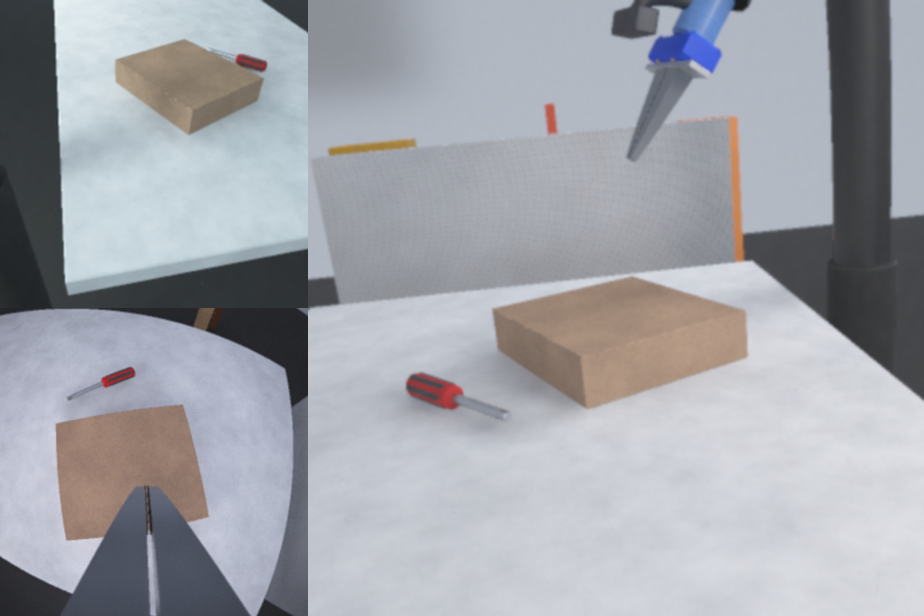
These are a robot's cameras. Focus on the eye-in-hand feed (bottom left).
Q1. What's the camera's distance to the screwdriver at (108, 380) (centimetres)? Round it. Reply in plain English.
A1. The range from the camera to the screwdriver at (108, 380) is 32 cm.

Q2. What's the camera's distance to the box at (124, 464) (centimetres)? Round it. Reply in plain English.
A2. The range from the camera to the box at (124, 464) is 26 cm.

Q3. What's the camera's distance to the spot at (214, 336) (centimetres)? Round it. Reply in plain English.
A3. The range from the camera to the spot at (214, 336) is 42 cm.

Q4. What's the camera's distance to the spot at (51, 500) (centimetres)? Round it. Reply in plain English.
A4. The range from the camera to the spot at (51, 500) is 29 cm.

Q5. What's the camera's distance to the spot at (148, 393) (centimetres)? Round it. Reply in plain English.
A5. The range from the camera to the spot at (148, 393) is 35 cm.

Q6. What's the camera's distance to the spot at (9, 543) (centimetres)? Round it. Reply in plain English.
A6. The range from the camera to the spot at (9, 543) is 26 cm.

